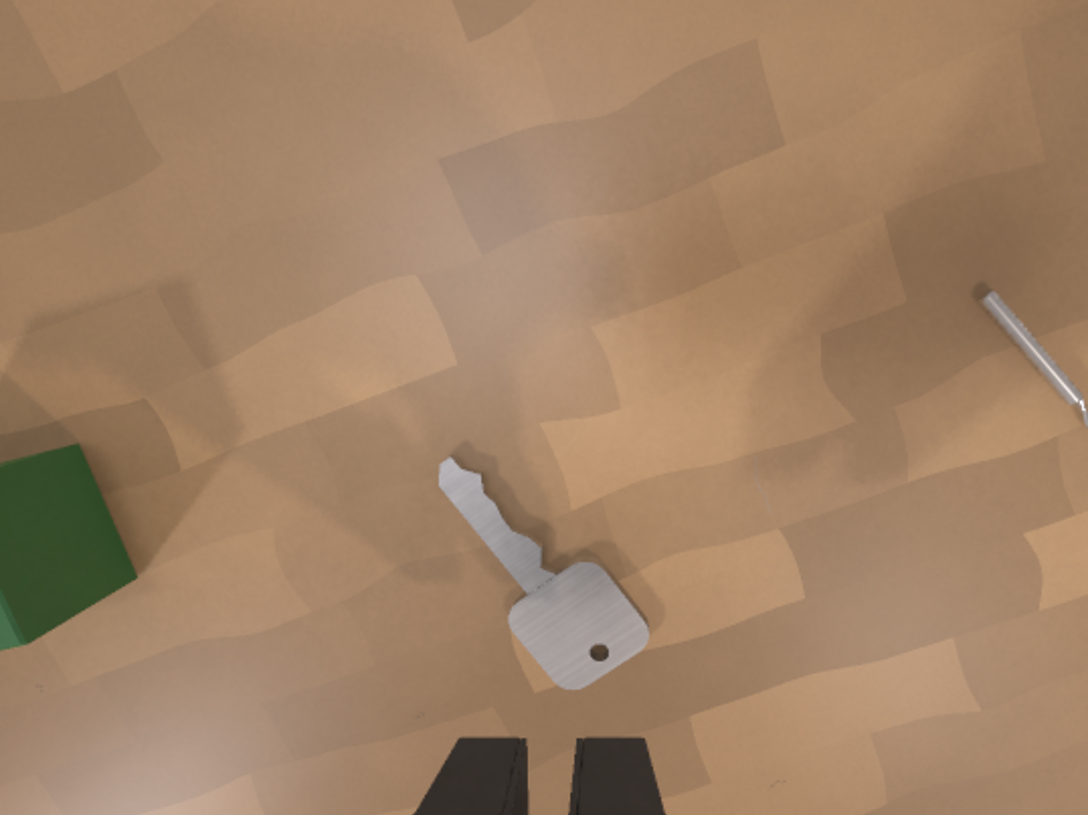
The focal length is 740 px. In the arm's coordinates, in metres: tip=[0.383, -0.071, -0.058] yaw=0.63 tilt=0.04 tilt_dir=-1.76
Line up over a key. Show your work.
Key: at (551, 595)
Where the gripper would land: (576, 656)
Offset right in the image: about -0.005 m
Offset up in the image: about 0.014 m
Image right, in the arm's axes = (cos(yaw), sin(yaw)) = (cos(0.63), sin(0.63)) = (0.808, 0.589)
Image up, in the arm's axes = (-sin(yaw), cos(yaw)) = (-0.589, 0.808)
Move = offset right * image right + offset up * image up = -0.005 * (0.808, 0.589) + 0.014 * (-0.589, 0.808) = (-0.012, 0.008) m
Goal = tip + move = (0.383, -0.071) + (-0.012, 0.008) = (0.371, -0.063) m
Length of the move = sqrt((-0.012)^2 + 0.008^2) = 0.014 m
Lined up before the move (within 0.02 m)? 0.014 < 0.02, so yes
